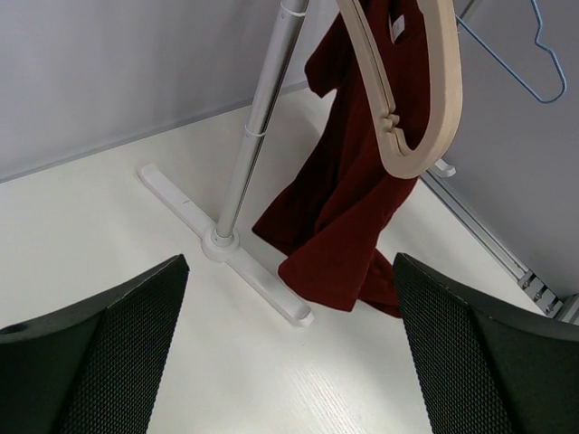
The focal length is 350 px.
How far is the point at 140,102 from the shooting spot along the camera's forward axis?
0.597 meters

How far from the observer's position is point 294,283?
1.464ft

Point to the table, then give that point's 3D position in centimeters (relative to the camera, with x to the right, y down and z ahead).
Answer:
(308, 371), at (2.2, 21.9, 50.9)

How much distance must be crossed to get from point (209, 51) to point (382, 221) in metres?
0.458

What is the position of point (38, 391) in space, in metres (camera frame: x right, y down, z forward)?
(-0.046, 0.031, 0.063)

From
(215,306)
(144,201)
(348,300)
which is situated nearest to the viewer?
(348,300)

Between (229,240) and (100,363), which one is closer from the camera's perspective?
(100,363)

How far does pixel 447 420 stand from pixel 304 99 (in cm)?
77.5

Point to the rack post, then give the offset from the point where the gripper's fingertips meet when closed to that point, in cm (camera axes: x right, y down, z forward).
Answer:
(262, 108), offset (-2.8, -12.8, 20.3)

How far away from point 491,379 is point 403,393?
0.518m

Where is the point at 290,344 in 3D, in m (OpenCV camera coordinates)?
(-0.003, 0.186, 0.523)

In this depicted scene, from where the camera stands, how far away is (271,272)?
1.870ft

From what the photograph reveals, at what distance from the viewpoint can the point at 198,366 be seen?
0.478m

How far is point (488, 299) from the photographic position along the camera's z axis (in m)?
0.095

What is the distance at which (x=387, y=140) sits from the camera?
25.2 cm

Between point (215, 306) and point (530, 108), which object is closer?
point (215, 306)

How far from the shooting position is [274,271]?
0.572 metres

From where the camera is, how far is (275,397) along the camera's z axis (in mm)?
481

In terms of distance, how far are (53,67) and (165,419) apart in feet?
1.579
